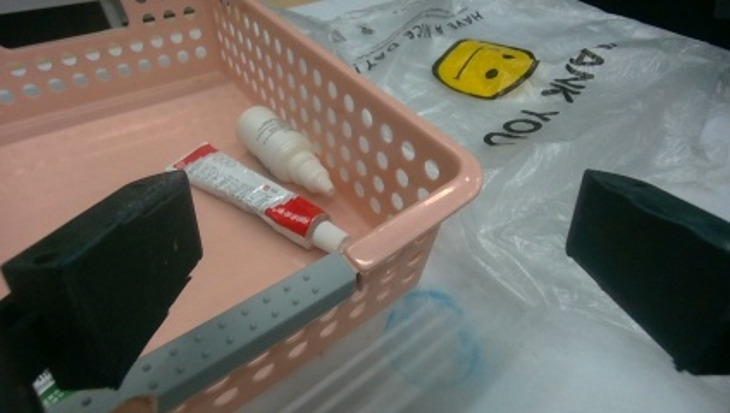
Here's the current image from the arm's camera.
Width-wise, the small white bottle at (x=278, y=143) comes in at 2.9 cm.
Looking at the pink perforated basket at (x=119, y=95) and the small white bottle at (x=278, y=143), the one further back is the pink perforated basket.
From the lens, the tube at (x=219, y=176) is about 22.6 cm away.
